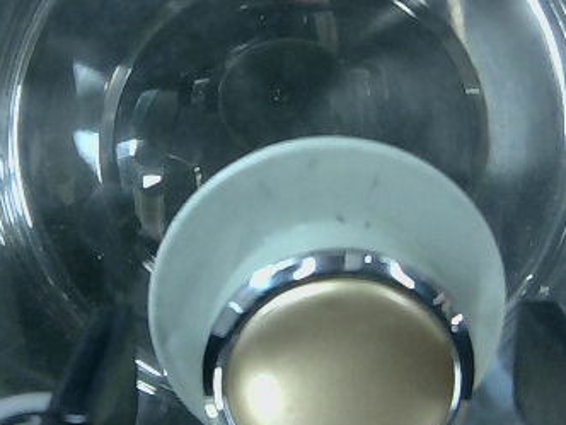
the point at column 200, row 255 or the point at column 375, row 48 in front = point at column 200, row 255
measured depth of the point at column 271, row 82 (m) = 0.273
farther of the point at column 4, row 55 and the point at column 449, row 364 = point at column 4, row 55
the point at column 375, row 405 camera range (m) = 0.134
